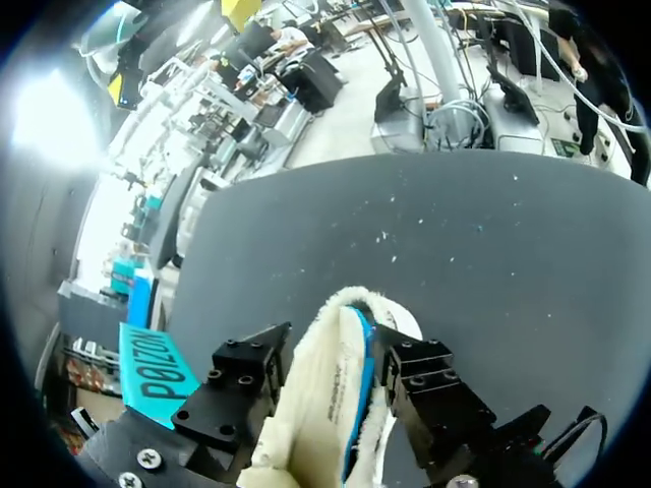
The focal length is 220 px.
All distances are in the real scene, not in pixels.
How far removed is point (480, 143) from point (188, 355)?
1.242 metres

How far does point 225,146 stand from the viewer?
8.205 ft

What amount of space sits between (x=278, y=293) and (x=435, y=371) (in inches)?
8.04

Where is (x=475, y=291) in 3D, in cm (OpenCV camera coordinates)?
(10.7, 3.1, 13.3)

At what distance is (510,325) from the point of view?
0.356ft

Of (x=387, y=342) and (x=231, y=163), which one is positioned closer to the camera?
(x=387, y=342)

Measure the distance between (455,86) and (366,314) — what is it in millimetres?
958

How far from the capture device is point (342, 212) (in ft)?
0.753

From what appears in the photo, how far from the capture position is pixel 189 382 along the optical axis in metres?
0.270

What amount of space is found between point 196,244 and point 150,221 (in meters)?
1.520

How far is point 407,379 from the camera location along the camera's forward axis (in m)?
0.066

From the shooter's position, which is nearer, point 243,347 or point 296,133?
point 243,347

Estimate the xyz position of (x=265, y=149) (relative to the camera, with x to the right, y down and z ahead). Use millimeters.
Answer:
(-673, -1021, 1954)

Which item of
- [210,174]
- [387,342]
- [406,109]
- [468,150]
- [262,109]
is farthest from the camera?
[262,109]

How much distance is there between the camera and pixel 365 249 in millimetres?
199

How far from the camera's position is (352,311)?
0.132 meters

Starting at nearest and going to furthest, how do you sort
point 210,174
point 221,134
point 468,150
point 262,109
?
point 468,150
point 210,174
point 262,109
point 221,134

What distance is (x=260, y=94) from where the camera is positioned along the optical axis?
183.3 centimetres

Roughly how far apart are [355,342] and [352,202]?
15.1 centimetres

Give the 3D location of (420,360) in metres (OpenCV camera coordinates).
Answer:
(0.034, 0.043, 0.070)

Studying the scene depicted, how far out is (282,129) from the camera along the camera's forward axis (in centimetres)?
159.6

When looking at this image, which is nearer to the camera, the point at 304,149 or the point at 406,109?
the point at 406,109

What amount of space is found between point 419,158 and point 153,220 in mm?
2004
